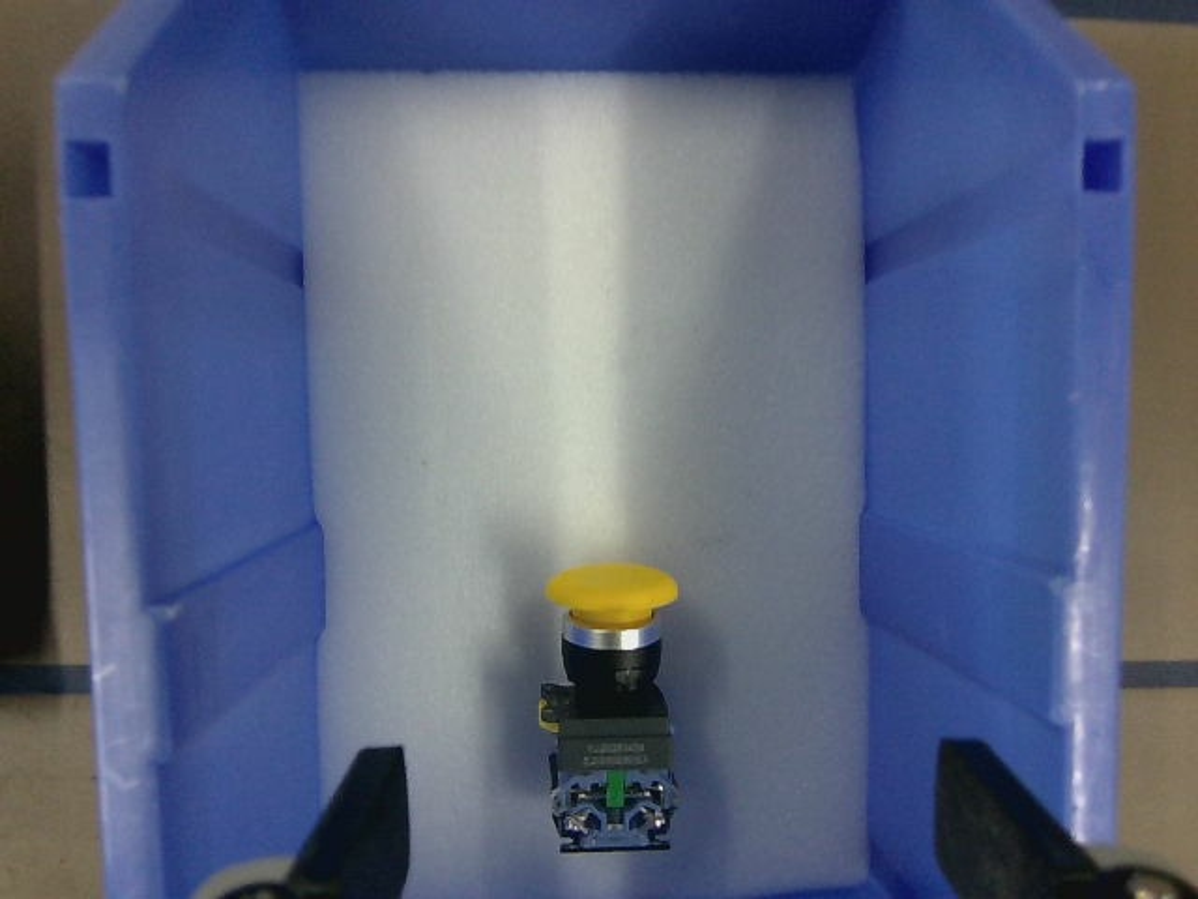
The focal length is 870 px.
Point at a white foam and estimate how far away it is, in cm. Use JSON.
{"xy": [584, 281], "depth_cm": 27.7}
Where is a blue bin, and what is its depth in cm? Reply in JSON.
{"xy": [996, 122], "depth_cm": 20.0}
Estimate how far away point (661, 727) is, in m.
0.244
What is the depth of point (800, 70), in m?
0.274
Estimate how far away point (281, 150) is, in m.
0.251
